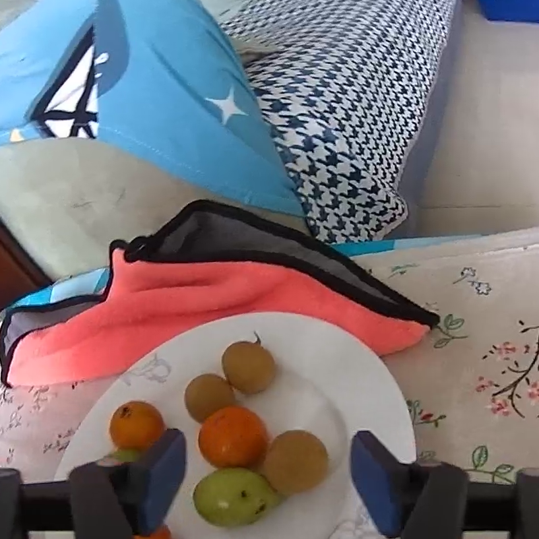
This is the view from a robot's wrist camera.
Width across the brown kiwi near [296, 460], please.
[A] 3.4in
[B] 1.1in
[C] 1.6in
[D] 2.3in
[B]
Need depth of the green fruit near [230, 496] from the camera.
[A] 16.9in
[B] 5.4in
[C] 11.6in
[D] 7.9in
[D]
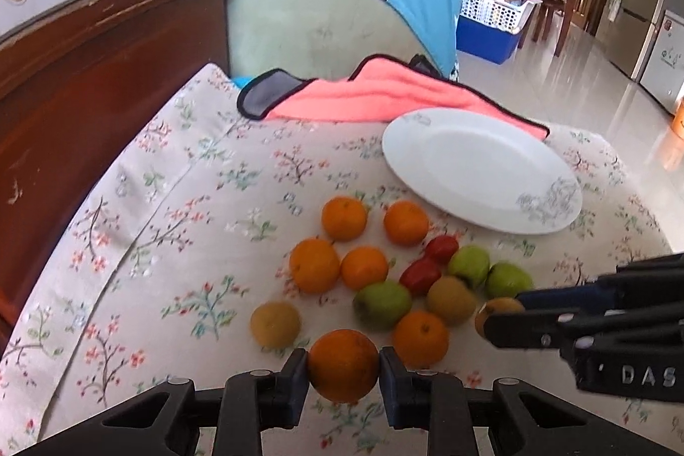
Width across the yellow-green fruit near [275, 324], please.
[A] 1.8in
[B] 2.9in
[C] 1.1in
[C]
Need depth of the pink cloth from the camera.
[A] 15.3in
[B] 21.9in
[A]
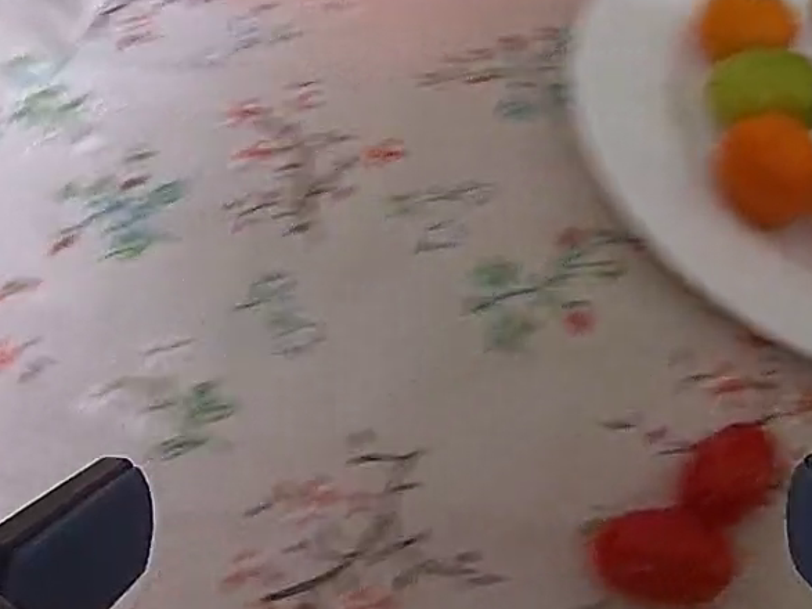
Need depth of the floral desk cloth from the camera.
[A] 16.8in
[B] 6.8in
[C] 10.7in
[C]
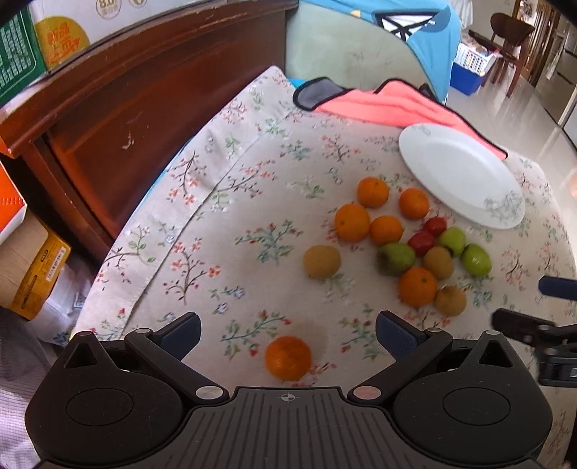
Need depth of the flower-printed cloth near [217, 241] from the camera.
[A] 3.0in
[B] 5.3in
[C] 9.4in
[C]
